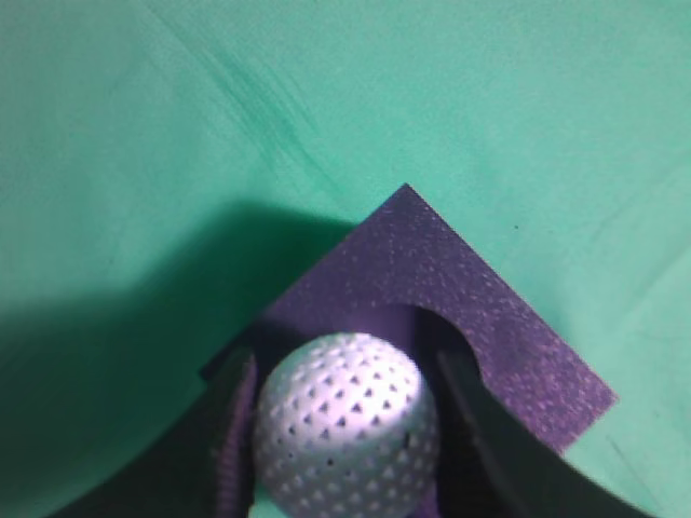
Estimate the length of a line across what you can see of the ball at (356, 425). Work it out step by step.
Physical span: about 3.4 cm
Opposite edges: (256, 425), (437, 425)
Apparent span = 437 - 256 = 181 px
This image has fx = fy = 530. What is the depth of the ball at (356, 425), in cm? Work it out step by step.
Distance = focal length * physical span / apparent span = 530 * 3.4 / 181 = 10.0 cm
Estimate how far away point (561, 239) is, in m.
0.237
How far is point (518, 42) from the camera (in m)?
0.259
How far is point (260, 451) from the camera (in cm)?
9.9
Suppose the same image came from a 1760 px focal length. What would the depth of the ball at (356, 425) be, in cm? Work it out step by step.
Distance = focal length * physical span / apparent span = 1760 * 3.4 / 181 = 33.1 cm
